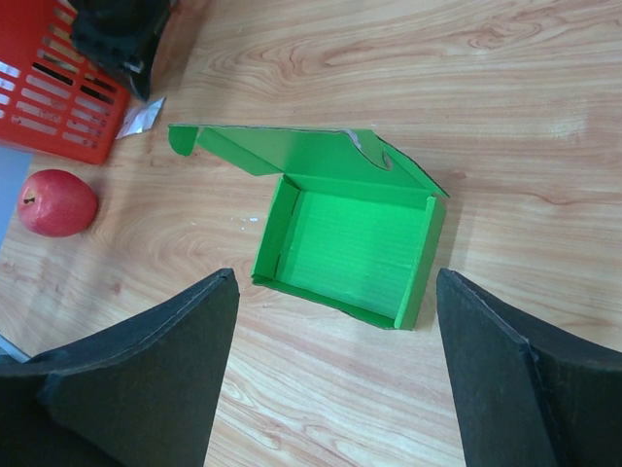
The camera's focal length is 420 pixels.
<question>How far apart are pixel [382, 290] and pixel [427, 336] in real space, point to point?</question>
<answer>4.1 centimetres</answer>
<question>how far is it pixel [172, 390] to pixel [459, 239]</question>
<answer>20.3 centimetres</answer>
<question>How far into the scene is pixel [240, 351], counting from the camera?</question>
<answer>33.5 centimetres</answer>
